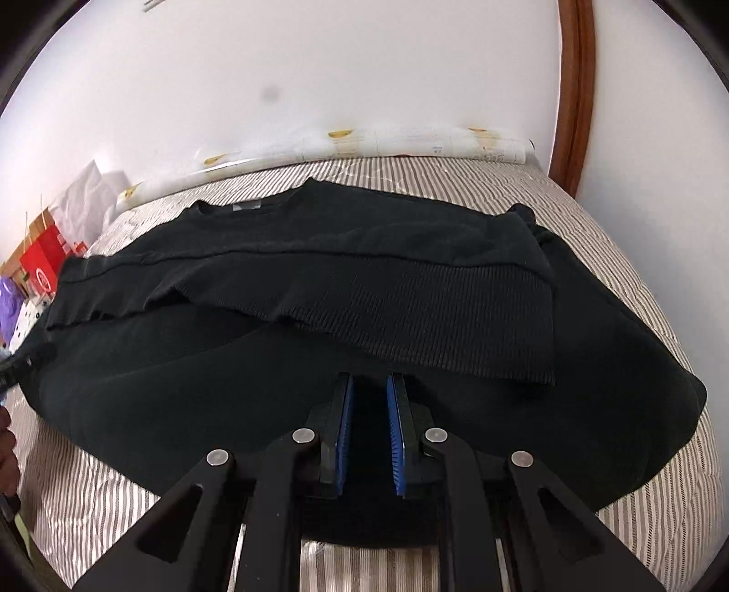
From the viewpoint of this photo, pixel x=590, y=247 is 23.3 centimetres away.
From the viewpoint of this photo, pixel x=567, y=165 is 39.8 centimetres away.
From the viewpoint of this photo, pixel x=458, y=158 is 40.8 centimetres away.
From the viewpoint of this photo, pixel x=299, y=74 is 35.2 centimetres away.
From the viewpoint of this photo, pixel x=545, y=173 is 45.1 centimetres away.
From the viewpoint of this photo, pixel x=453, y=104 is 38.3 centimetres away.
